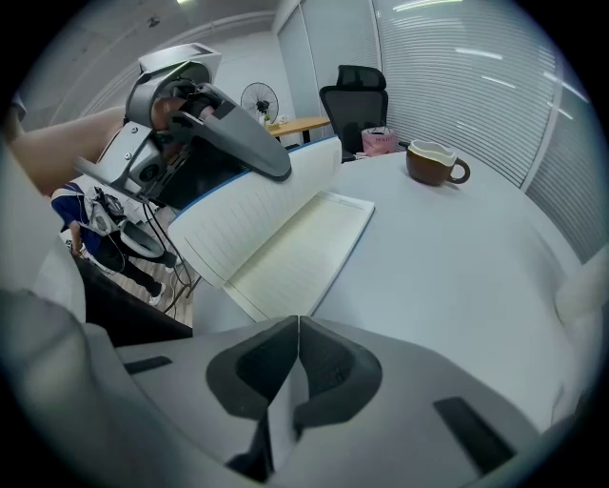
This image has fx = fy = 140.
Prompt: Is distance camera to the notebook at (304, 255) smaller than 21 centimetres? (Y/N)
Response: Y

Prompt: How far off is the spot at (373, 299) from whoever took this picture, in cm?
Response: Approx. 12.0 centimetres

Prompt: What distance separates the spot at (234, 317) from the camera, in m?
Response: Approx. 0.132 metres

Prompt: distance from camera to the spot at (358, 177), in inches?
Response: Approx. 10.1 inches

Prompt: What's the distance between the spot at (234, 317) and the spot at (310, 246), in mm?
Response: Approx. 115 millimetres

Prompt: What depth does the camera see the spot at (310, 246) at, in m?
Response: Approx. 0.168 metres

